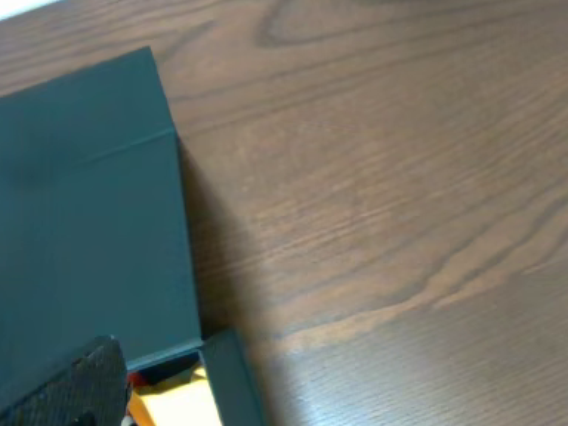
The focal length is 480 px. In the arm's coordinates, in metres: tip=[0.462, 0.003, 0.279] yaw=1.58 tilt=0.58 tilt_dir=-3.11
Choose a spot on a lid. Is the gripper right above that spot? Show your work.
Lid: at (61, 259)
Where the gripper would land: (357, 295)
Error right in the image: about -0.214 m
Error up in the image: about 0.027 m
Image right, in the arm's axes = (cos(yaw), sin(yaw)) = (cos(1.58), sin(1.58)) = (-0.009, 1.000)
Image up, in the arm's axes = (-sin(yaw), cos(yaw)) = (-1.000, -0.009)
Move = error right * image right + error up * image up = -0.214 * (-0.009, 1.000) + 0.027 * (-1.000, -0.009) = (-0.025, -0.214) m
Goal = tip + move = (0.462, 0.003) + (-0.025, -0.214) = (0.437, -0.211) m
Distance to move = sqrt((-0.025)^2 + (-0.214)^2) = 0.215 m
Lined up (within 0.02 m)? 0.215 >= 0.02, so no
